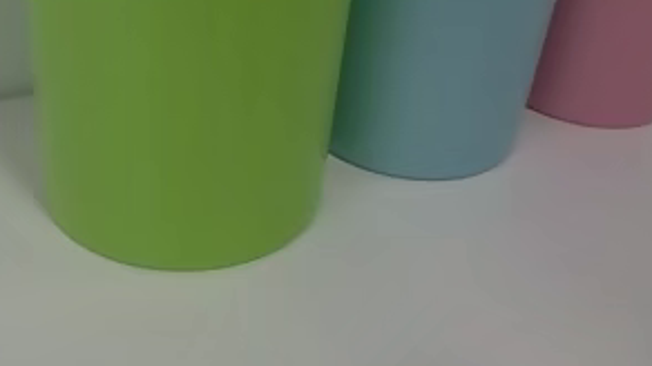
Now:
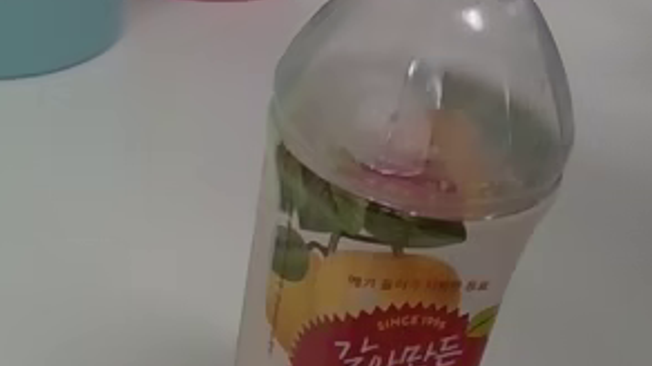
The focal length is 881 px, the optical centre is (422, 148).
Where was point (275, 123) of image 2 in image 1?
out of view
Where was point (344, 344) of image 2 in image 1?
out of view
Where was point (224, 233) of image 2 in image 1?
[590, 348]
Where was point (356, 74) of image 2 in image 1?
out of view
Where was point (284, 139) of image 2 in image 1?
out of view
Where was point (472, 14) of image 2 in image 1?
out of view
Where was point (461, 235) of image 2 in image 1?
out of view
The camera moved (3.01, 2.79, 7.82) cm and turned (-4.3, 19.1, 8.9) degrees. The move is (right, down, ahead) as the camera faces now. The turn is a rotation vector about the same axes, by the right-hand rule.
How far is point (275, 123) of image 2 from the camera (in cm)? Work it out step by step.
Match in image 1: out of view, so can't triangulate
Estimated depth ≈ 18.3 cm
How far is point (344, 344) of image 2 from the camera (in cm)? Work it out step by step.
Match in image 1: out of view, so can't triangulate
Estimated depth ≈ 19.0 cm
